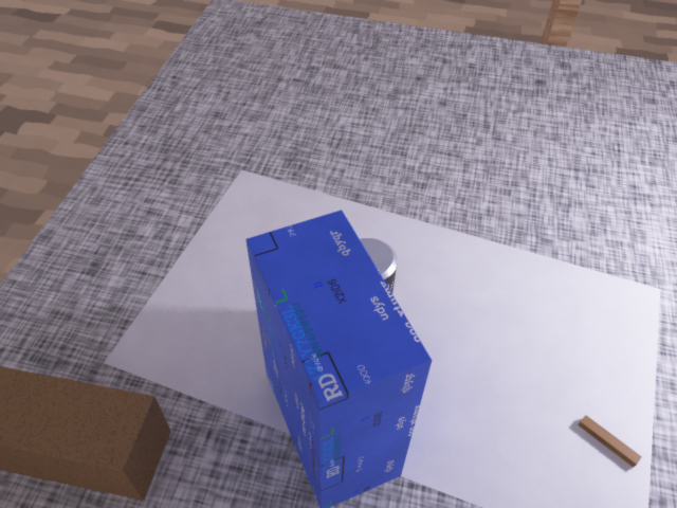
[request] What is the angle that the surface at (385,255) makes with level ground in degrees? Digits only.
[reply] 1
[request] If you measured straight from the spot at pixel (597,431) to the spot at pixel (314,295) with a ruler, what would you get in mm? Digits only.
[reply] 344
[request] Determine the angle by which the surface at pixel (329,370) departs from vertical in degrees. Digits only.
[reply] 90
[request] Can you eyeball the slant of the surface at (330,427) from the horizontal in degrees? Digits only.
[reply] 90
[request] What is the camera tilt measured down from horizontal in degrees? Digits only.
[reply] 50
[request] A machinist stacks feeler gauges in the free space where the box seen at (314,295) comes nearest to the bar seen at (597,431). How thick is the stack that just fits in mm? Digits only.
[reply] 187
